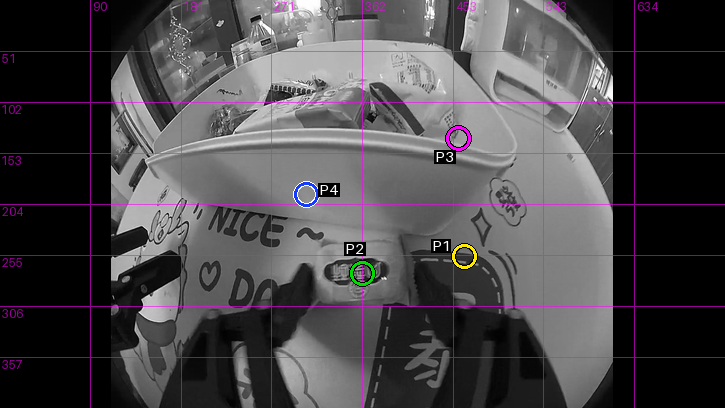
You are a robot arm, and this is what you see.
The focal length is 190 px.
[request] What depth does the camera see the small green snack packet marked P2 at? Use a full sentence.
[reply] Judging by eye, the small green snack packet marked P2 is 0.11 m from the camera.
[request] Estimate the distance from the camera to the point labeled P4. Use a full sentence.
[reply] Judging by eye, the point labeled P4 is 0.10 m from the camera.
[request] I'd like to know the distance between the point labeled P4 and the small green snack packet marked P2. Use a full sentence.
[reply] Between the point labeled P4 and the small green snack packet marked P2, the distance is 0.05 m.
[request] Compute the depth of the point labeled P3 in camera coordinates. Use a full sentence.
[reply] Measured from the camera, the point labeled P3 is 0.13 m away.
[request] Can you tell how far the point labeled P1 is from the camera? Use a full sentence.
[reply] The scene depth at the point labeled P1 is 0.13 m.
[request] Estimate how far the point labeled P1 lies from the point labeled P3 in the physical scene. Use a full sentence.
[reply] Measured in 3D, the distance from the point labeled P3 to the point labeled P1 is 0.09 m.
